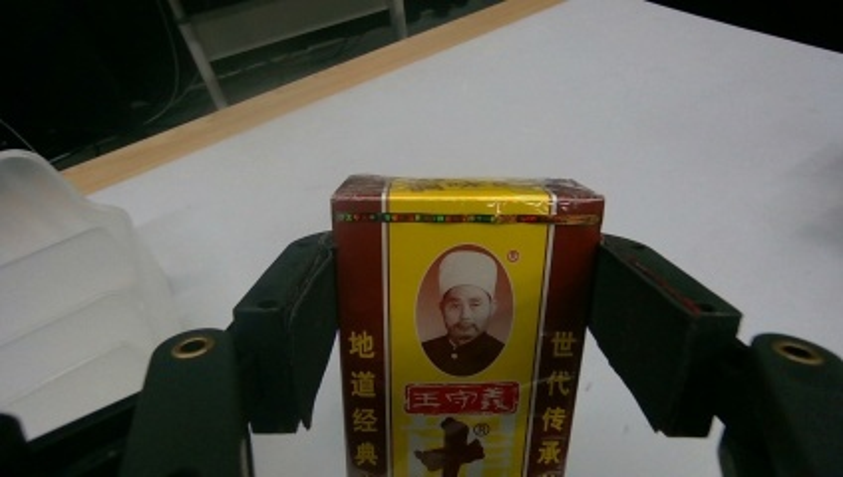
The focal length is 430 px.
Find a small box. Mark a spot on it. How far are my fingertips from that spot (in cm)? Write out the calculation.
Where the fingertips would meet: at (458, 267), depth: about 11.4 cm
Small box: at (466, 253), depth: about 9.0 cm
Forward = object depth - fingertip depth = 9.0 - 11.4 = -2.4 cm
Right of the fingertips: about 0.0 cm
Down from the fingertips: about -0.4 cm
Straight-line distance = sqrt(forward^2 + right^2 + down^2) = sqrt((-2.4)^2 + 0.0^2 + (-0.4)^2) = 2.4 cm
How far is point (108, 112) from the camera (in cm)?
129.3
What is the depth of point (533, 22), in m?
0.46
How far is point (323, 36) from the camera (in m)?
1.75
